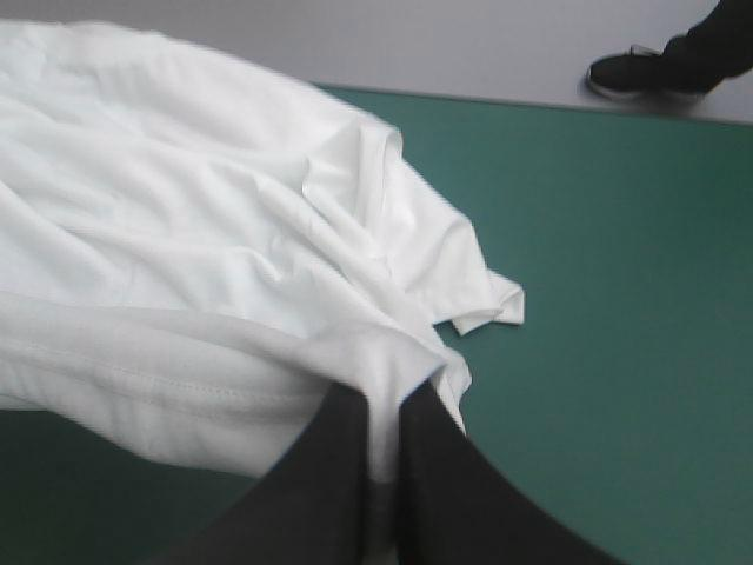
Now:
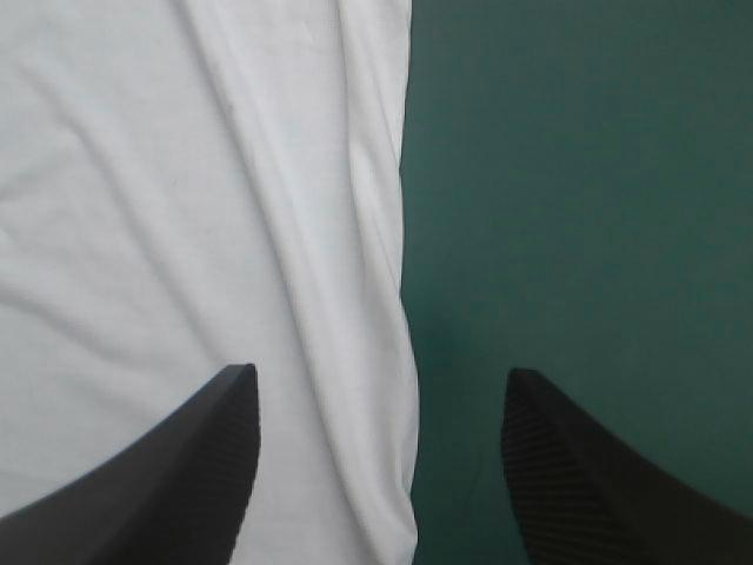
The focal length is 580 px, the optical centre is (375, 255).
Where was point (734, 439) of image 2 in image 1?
out of view
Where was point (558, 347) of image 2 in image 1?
out of view
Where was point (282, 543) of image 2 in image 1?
out of view
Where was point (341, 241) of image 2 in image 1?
out of view
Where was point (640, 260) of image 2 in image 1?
out of view
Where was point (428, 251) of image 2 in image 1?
out of view
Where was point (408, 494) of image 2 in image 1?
out of view
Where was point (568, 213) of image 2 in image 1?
out of view
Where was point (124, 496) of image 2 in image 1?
on the gripper
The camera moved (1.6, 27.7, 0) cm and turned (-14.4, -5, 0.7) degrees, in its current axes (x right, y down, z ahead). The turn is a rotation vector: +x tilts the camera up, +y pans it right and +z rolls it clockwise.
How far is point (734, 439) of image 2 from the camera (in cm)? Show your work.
Same point in image 1: out of view, so can't triangulate
Depth ≈ 30.4 cm
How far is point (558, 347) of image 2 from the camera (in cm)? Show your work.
Same point in image 1: out of view, so can't triangulate
Depth ≈ 31.4 cm
